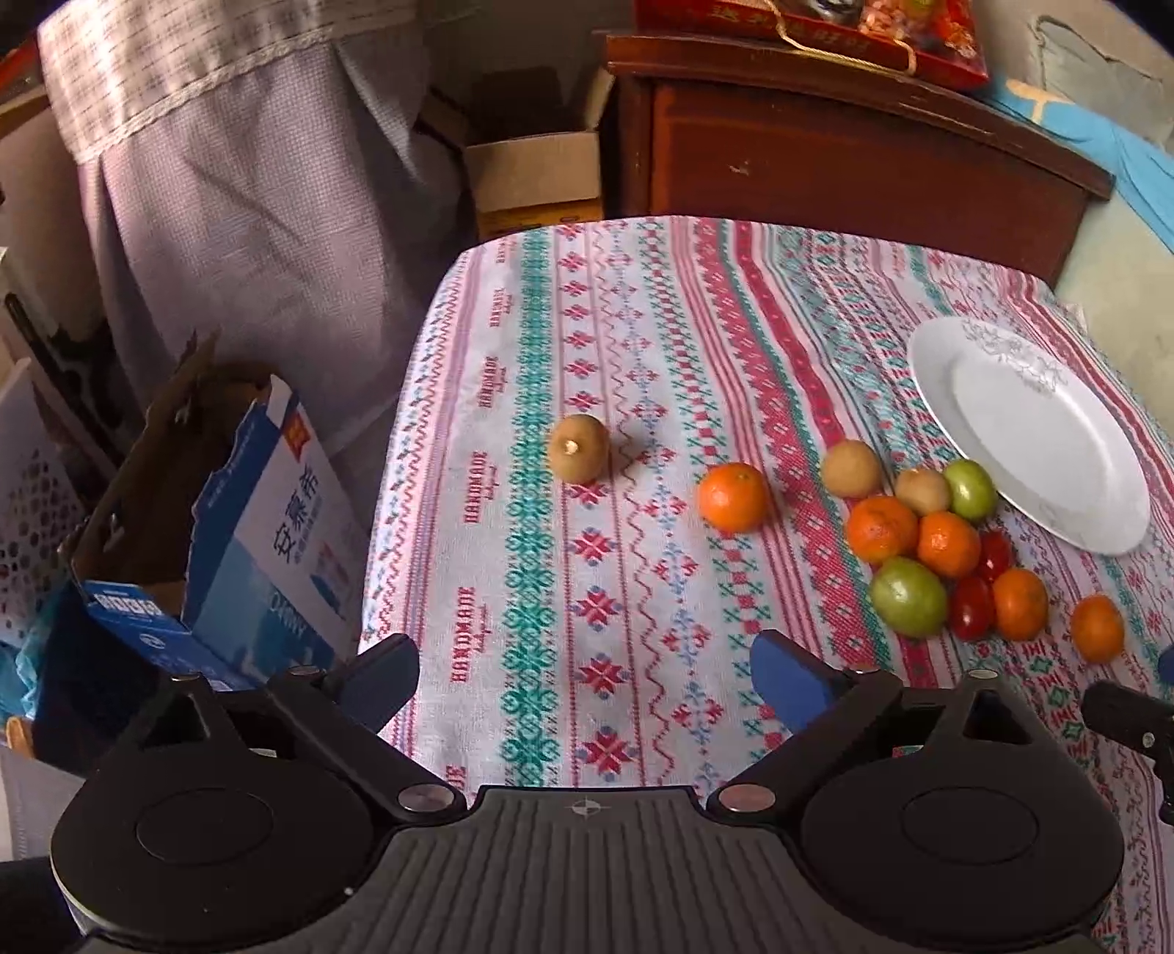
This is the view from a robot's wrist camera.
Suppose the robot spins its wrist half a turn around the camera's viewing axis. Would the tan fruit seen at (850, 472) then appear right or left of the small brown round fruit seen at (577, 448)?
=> left
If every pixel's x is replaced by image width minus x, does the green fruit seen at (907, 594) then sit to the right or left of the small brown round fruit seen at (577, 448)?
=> left
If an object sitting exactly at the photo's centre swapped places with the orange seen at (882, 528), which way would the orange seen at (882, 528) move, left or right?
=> left
